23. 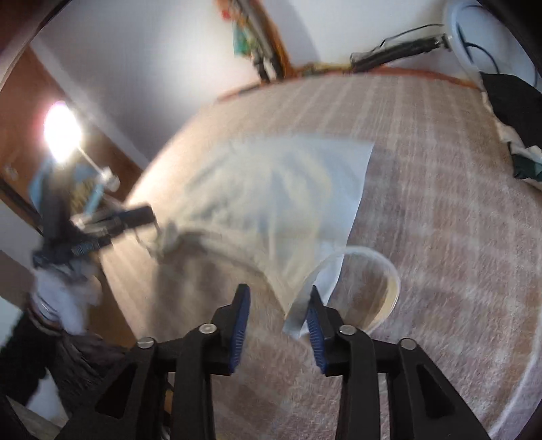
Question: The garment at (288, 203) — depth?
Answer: Approximately 7.3 inches

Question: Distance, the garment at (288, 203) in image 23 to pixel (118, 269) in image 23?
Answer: Approximately 13.3 inches

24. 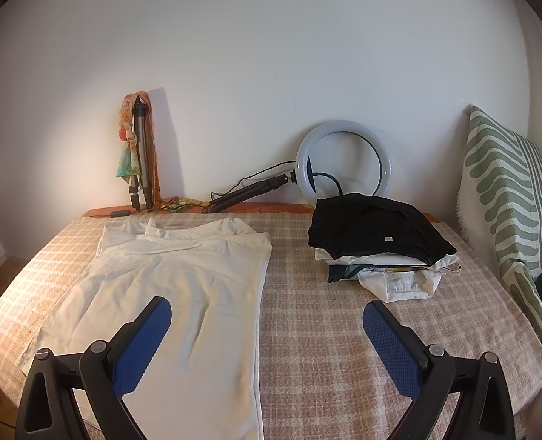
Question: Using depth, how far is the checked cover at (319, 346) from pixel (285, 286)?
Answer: Approximately 4.0 inches

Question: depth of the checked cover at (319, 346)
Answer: Approximately 8.2 inches

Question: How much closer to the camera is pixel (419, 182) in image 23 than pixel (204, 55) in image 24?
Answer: 10.0 inches

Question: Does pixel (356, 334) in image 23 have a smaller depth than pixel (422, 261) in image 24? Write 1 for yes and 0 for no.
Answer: 1

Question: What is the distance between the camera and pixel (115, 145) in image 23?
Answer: Approximately 41.0 inches

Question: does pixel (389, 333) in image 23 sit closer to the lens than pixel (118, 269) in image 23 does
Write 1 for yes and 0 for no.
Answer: 1

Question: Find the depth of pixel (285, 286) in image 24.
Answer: Approximately 11.7 inches

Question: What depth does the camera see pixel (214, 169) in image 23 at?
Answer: Approximately 10.8 inches

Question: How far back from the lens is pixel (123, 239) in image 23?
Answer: Approximately 13.8 inches

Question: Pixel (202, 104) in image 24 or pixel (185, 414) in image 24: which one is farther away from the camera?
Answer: Pixel (202, 104) in image 24

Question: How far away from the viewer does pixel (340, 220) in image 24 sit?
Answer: Approximately 13.1 inches

